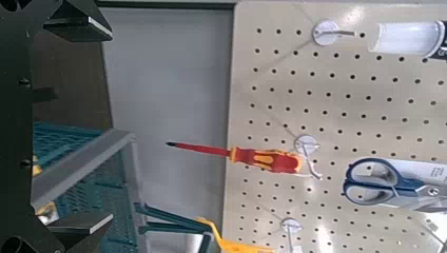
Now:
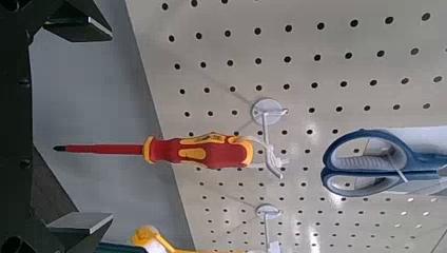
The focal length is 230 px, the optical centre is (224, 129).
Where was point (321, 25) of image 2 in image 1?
[348, 96]
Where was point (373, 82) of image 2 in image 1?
[379, 135]
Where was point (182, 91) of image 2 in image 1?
[251, 121]
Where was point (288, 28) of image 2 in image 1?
[328, 94]
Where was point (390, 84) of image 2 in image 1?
[389, 138]
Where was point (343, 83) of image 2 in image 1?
[358, 133]
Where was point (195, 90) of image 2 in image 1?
[260, 122]
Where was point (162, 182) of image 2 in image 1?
[207, 191]
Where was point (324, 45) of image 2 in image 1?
[349, 108]
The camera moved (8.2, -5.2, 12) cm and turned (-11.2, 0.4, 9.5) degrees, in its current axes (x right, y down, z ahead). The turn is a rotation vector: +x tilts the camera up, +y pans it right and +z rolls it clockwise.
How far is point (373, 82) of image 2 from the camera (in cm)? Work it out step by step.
In image 1: (379, 135)
Lens distortion: small
Without the rotation = (379, 135) rotated by (11.2, -0.4, -9.5) degrees = (376, 64)
Parallax in y = 64 - 82 = -18 px
Pixels from centre = 64 - 129 = -65 px
Depth = (focal length * move down - pixels from centre * move ahead) / parallax = (230 * (-5.2) - (-65) * 12) / (-18) = (-1196 - (-780)) / (-18) = -416 / (-18) = 23.1 cm
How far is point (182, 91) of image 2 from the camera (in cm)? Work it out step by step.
In image 1: (251, 121)
Lens distortion: small
Without the rotation = (251, 121) rotated by (11.2, -0.4, -9.5) degrees = (245, 71)
Parallax in x = 245 - 182 = 63 px
Pixels from centre = 245 - 224 = 21 px
Depth = (focal length * move right - pixels from centre * move ahead) / parallax = (230 * 8.2 - 21 * 12) / 63 = (1886 - 252) / 63 = 1634 / 63 = 25.9 cm
